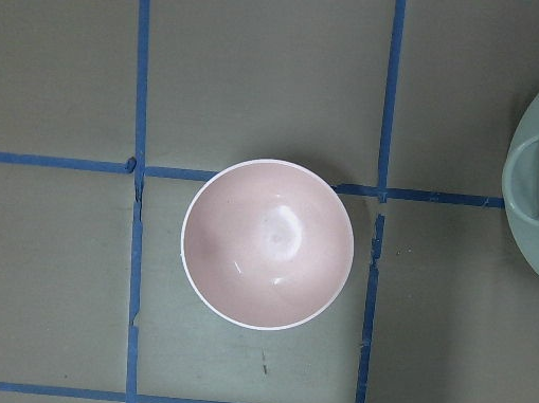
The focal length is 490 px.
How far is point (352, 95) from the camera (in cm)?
46.8
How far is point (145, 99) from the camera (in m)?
0.469
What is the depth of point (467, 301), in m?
0.498
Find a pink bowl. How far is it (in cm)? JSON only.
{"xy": [268, 240], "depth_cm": 48.0}
